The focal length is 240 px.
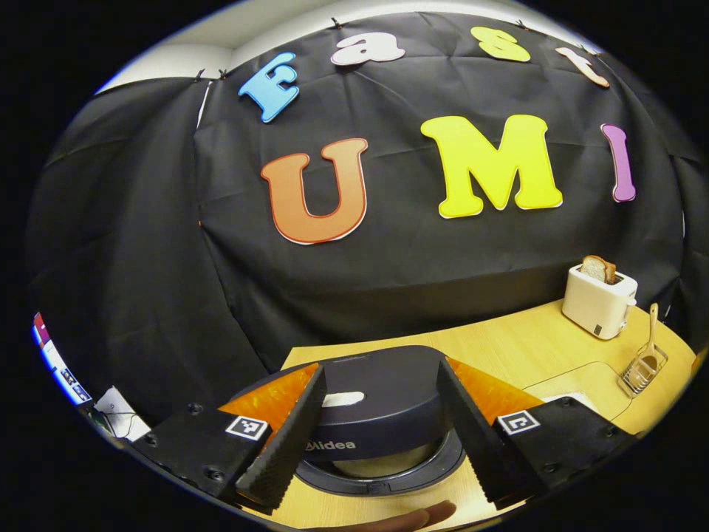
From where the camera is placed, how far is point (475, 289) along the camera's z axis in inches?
21.41

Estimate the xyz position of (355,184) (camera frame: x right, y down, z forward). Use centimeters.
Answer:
(-0.2, -23.2, 55.5)

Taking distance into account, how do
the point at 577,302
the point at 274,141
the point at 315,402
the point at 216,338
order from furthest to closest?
the point at 216,338 > the point at 274,141 > the point at 577,302 > the point at 315,402

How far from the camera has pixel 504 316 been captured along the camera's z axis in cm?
56.8

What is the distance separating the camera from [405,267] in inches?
22.19

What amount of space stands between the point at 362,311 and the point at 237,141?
2.416ft

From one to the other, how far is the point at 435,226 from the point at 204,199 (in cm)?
71.4

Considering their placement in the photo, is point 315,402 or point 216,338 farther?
point 216,338

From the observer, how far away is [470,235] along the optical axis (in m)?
0.50

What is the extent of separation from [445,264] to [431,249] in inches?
2.20

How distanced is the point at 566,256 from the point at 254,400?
722mm

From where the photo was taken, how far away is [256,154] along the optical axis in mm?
608

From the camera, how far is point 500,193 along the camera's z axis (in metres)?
0.45

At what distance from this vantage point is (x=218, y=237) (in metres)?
0.66

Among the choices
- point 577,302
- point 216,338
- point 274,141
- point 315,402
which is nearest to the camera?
point 315,402

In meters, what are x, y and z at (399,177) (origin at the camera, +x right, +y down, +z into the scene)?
(0.104, -0.241, 0.518)

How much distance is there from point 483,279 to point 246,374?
866mm

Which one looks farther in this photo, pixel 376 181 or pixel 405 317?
pixel 405 317

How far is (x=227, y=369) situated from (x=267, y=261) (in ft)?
1.53

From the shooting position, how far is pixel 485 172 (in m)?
0.44

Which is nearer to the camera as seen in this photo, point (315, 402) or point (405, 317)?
point (315, 402)

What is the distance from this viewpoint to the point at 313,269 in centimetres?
62.4

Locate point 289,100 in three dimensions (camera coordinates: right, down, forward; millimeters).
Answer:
(-222, -574, 527)
